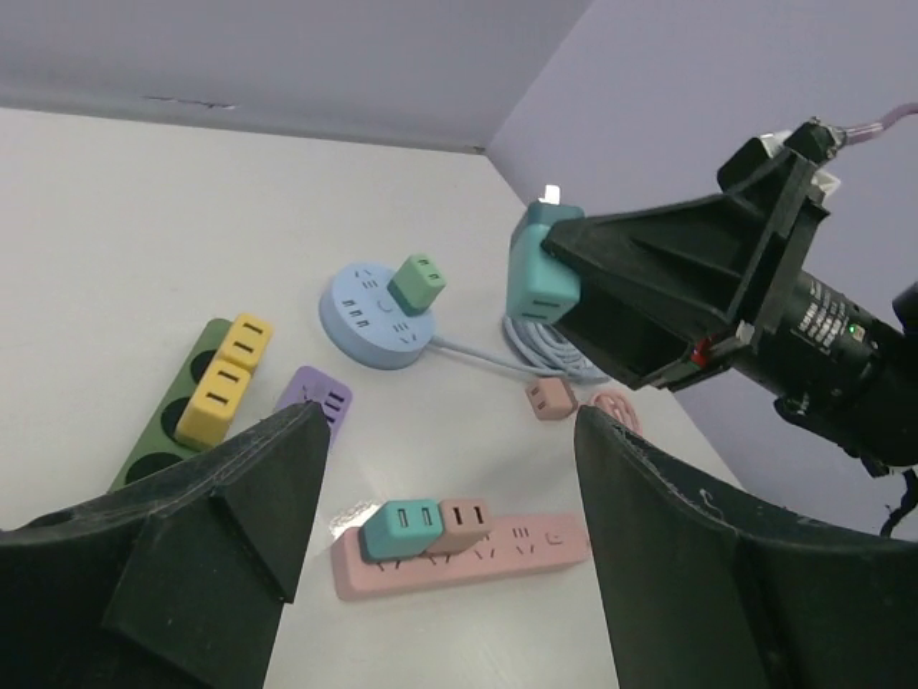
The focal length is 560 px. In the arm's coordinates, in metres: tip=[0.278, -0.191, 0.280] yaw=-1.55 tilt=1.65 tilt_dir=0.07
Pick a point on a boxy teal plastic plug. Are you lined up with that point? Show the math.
Boxy teal plastic plug: at (542, 287)
Spot straight below the gripper: (200, 659)
Error right in the picture ≈ 0.047 m
Error up in the picture ≈ 0.090 m
Picture right, in the arm's axes = (cos(yaw), sin(yaw)) = (cos(-1.55), sin(-1.55)) = (0.021, -1.000)
Picture up, in the arm's axes = (-sin(yaw), cos(yaw)) = (1.000, 0.021)
Move = error right × picture right + error up × picture up = 0.047 × (0.021, -1.000) + 0.090 × (1.000, 0.021) = (0.091, -0.045) m
New position = tip + move = (0.278, -0.191) + (0.091, -0.045) = (0.369, -0.236) m
Distance to move = √(0.091² + (-0.045)²) = 0.102 m
Lined up (within 0.02 m)? 0.102 ≥ 0.02, so no
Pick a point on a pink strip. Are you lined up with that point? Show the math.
Pink strip: at (531, 544)
Spot straight below the gripper: (200, 659)
Error right in the picture ≈ 0.220 m
Error up in the picture ≈ 0.114 m
Picture right, in the arm's axes = (cos(yaw), sin(yaw)) = (cos(-1.55), sin(-1.55)) = (0.021, -1.000)
Picture up, in the arm's axes = (-sin(yaw), cos(yaw)) = (1.000, 0.021)
Move = error right × picture right + error up × picture up = 0.220 × (0.021, -1.000) + 0.114 × (1.000, 0.021) = (0.119, -0.218) m
New position = tip + move = (0.278, -0.191) + (0.119, -0.218) = (0.397, -0.409) m
Distance to move = √(0.119² + (-0.218)²) = 0.248 m
Lined up (within 0.02 m)? 0.248 ≥ 0.02, so no
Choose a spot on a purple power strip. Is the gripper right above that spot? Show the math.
Purple power strip: at (310, 386)
Spot straight below the gripper: (200, 659)
Error right in the picture ≈ 0.014 m
Error up in the picture ≈ 0.185 m
Picture right, in the arm's axes = (cos(yaw), sin(yaw)) = (cos(-1.55), sin(-1.55)) = (0.021, -1.000)
Picture up, in the arm's axes = (-sin(yaw), cos(yaw)) = (1.000, 0.021)
Move = error right × picture right + error up × picture up = 0.014 × (0.021, -1.000) + 0.185 × (1.000, 0.021) = (0.185, -0.010) m
New position = tip + move = (0.278, -0.191) + (0.185, -0.010) = (0.463, -0.201) m
Distance to move = √(0.185² + (-0.010)²) = 0.185 m
Lined up (within 0.02 m)? 0.185 ≥ 0.02, so no
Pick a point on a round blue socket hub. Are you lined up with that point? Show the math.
Round blue socket hub: at (367, 326)
Spot straight below the gripper: (200, 659)
Error right in the picture ≈ 0.050 m
Error up in the picture ≈ 0.273 m
Picture right, in the arm's axes = (cos(yaw), sin(yaw)) = (cos(-1.55), sin(-1.55)) = (0.021, -1.000)
Picture up, in the arm's axes = (-sin(yaw), cos(yaw)) = (1.000, 0.021)
Move = error right × picture right + error up × picture up = 0.050 × (0.021, -1.000) + 0.273 × (1.000, 0.021) = (0.274, -0.044) m
New position = tip + move = (0.278, -0.191) + (0.274, -0.044) = (0.552, -0.235) m
Distance to move = √(0.274² + (-0.044)²) = 0.278 m
Lined up (within 0.02 m)? 0.278 ≥ 0.02, so no
